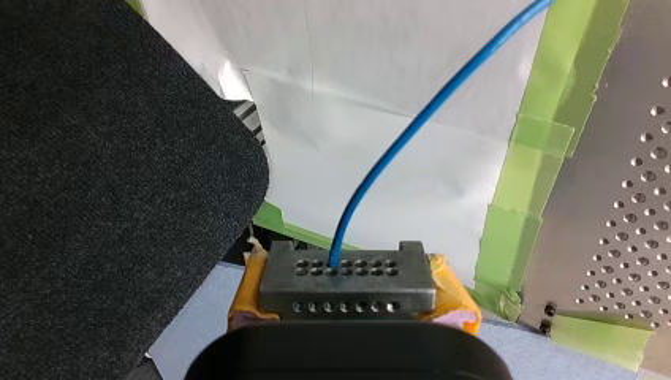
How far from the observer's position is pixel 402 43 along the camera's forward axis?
35.9 centimetres

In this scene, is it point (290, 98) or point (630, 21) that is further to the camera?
point (290, 98)

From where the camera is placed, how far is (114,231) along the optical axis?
16.63 inches

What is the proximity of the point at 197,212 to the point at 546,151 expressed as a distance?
32.4 centimetres

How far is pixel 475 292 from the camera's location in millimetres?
496

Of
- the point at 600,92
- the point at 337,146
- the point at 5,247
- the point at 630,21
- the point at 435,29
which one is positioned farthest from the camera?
the point at 337,146

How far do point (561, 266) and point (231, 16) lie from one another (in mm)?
370

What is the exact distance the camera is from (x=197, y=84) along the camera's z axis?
0.50 metres

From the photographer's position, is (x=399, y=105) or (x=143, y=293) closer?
(x=399, y=105)

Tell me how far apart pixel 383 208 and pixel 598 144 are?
208 mm

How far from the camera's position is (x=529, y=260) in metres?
0.43

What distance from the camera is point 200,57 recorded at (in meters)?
0.50

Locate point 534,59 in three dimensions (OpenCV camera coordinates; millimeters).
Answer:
(127, -94, 311)

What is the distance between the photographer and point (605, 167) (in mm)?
335

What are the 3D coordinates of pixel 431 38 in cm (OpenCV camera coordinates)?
(6.7, -11.8, 34.2)

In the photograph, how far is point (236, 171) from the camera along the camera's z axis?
51.6cm

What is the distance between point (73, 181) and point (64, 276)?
79 mm

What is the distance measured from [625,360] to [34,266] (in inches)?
20.43

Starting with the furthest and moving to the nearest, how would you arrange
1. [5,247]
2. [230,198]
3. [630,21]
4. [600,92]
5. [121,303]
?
1. [230,198]
2. [121,303]
3. [5,247]
4. [600,92]
5. [630,21]

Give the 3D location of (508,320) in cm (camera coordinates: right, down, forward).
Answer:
(17.6, 12.0, 49.2)

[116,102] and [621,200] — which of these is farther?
[116,102]

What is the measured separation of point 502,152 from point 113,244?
337mm

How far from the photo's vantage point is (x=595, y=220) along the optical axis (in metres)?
0.37
